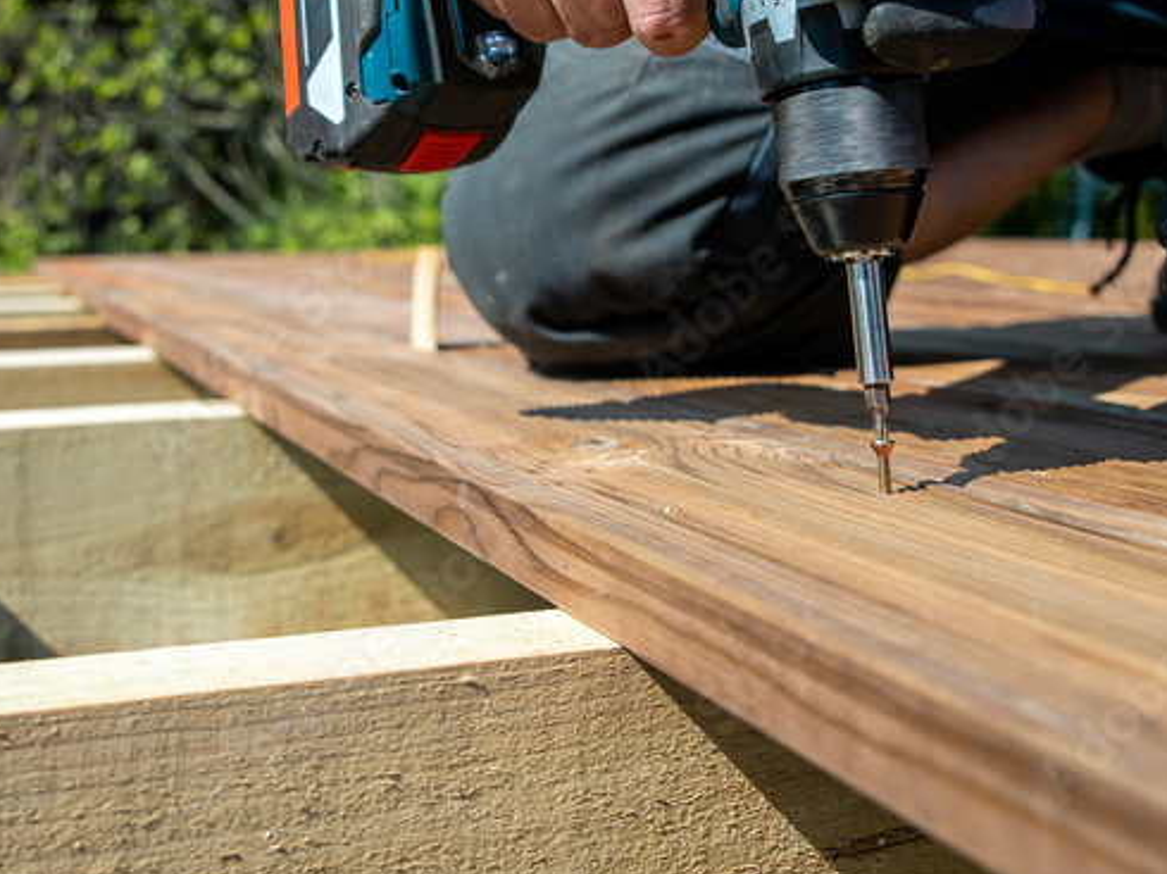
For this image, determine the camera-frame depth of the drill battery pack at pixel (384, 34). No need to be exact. 568 mm.
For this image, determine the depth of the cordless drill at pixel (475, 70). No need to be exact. 561 mm.
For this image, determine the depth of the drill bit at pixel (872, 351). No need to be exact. 425 mm.
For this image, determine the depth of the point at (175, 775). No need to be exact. 345 mm.
